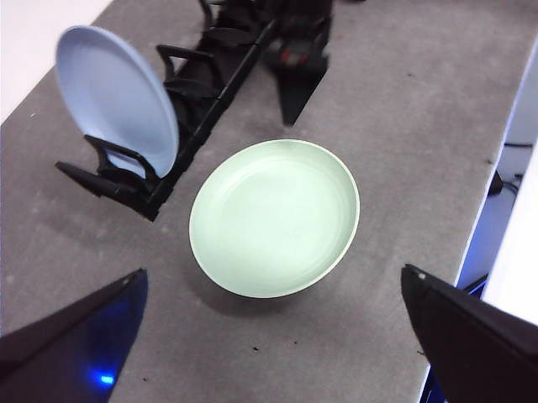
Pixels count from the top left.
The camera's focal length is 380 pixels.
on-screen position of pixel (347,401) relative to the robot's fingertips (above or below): below
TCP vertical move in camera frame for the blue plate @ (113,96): up
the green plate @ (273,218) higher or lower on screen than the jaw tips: higher
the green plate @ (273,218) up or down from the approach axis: down
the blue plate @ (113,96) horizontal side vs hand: left
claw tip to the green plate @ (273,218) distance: 321 mm
